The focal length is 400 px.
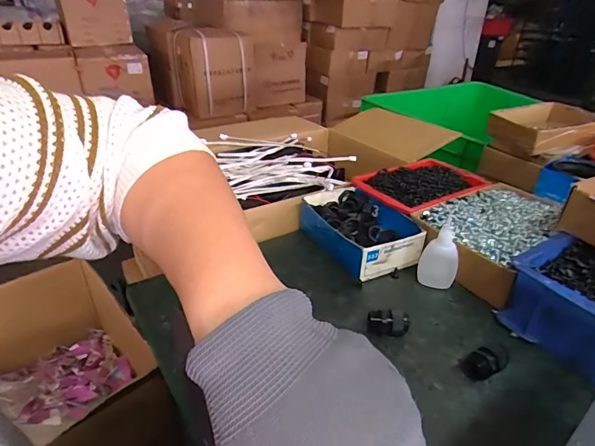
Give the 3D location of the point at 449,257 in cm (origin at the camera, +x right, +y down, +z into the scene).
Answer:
(18.1, 4.2, 47.8)

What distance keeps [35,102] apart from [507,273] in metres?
0.46

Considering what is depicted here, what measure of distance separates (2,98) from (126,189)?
81 mm

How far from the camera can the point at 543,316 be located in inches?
15.92

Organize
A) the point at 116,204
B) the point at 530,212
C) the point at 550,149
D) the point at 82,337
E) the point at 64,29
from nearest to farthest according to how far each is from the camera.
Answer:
the point at 116,204, the point at 530,212, the point at 550,149, the point at 82,337, the point at 64,29

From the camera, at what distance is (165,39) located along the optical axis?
7.275ft

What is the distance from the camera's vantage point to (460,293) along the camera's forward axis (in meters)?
0.50

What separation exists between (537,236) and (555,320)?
0.13m

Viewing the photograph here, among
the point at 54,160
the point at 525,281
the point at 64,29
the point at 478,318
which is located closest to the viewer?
the point at 54,160

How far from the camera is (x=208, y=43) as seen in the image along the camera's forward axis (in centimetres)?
209.8

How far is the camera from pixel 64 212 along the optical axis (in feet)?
0.81

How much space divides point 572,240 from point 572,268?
0.04 metres

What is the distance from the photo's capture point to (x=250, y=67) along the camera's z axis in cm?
219.9

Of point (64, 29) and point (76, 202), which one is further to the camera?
point (64, 29)

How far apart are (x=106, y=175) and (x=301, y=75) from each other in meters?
2.35

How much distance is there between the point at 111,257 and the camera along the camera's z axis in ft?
2.76

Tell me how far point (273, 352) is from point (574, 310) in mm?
341

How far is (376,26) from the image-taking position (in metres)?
2.53

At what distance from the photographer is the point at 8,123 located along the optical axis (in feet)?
0.70

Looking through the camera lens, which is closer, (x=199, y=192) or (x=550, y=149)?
(x=199, y=192)

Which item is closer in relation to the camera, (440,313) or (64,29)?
(440,313)

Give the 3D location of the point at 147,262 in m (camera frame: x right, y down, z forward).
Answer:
(-0.297, 0.079, 0.796)

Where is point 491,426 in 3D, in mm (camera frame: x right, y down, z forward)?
(170, 179, 352)
